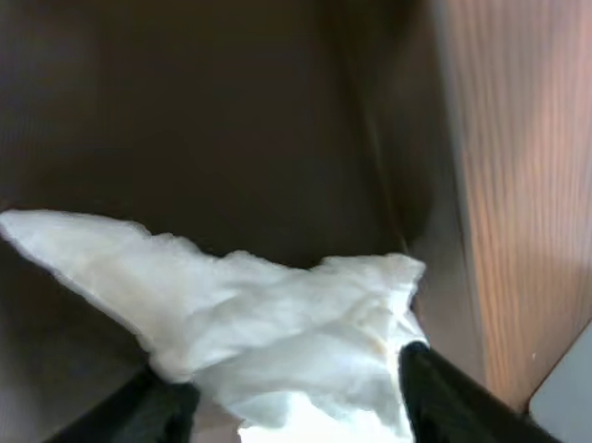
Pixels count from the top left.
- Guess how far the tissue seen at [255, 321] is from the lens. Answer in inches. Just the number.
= 3.6
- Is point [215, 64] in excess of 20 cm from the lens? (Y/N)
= N
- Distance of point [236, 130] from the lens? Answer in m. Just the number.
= 0.086
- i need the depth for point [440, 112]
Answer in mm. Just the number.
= 124
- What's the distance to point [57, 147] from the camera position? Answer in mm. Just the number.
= 68
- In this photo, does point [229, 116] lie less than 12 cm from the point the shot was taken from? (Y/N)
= Y
